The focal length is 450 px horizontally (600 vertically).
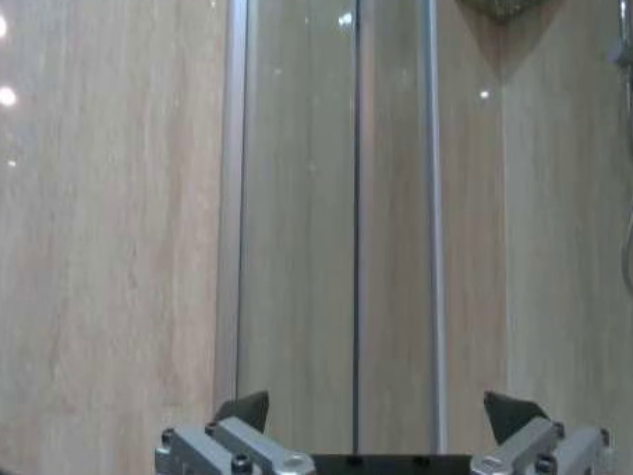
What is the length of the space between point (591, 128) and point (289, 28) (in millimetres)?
789

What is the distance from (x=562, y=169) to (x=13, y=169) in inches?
47.29

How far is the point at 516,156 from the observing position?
4.240 feet

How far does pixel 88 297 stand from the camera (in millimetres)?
747

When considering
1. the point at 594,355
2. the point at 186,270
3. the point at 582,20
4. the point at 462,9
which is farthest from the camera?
the point at 462,9

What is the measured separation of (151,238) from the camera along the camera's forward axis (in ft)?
2.635

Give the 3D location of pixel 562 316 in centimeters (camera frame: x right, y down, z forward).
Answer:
(64.2, 15.4, 112.3)

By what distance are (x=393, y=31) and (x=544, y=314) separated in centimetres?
88.8

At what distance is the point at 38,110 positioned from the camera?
2.417 ft

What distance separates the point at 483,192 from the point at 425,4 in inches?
33.15

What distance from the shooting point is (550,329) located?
3.770ft

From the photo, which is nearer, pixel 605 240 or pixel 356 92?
pixel 356 92

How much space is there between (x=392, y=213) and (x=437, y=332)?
63.6cm

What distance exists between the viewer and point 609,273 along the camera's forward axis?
103.6 cm

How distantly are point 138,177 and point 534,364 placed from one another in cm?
102.7

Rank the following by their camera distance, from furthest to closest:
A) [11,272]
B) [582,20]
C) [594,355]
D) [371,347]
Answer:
[582,20]
[594,355]
[11,272]
[371,347]

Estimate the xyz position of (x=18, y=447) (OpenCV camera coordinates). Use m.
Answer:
(-0.431, 0.230, 0.687)

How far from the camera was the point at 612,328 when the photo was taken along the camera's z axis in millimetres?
1017

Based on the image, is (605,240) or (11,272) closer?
(11,272)

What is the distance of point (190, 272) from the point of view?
0.830 metres

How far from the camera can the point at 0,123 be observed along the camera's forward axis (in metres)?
0.712

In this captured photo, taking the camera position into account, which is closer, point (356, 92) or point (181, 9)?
point (356, 92)

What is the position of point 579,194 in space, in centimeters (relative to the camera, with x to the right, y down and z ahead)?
(68.3, -8.5, 112.0)
